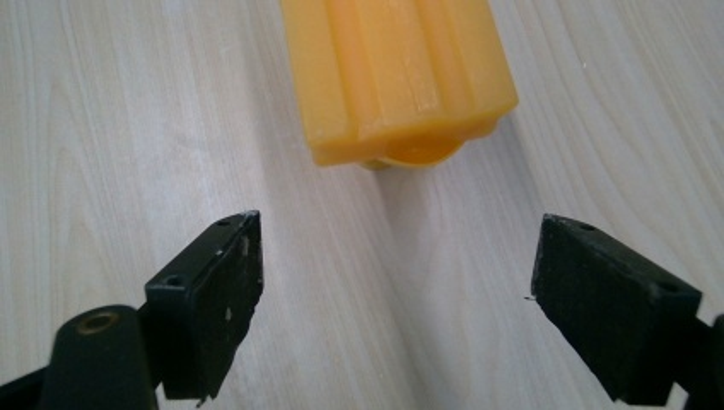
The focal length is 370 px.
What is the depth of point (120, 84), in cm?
21.3
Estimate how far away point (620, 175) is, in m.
0.20
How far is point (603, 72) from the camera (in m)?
0.21
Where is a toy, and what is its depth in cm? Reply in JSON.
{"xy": [397, 77], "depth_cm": 12.1}
